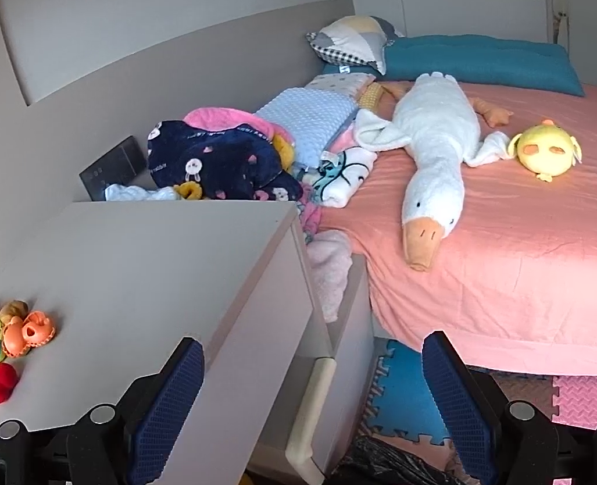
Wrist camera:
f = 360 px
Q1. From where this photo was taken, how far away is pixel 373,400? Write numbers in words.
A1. ninety-four centimetres

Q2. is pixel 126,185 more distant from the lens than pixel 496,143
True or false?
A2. false

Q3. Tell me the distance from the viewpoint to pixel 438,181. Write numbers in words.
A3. seventy-three centimetres

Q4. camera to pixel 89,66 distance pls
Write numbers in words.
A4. sixty centimetres

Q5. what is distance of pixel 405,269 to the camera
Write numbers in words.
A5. seventy-seven centimetres

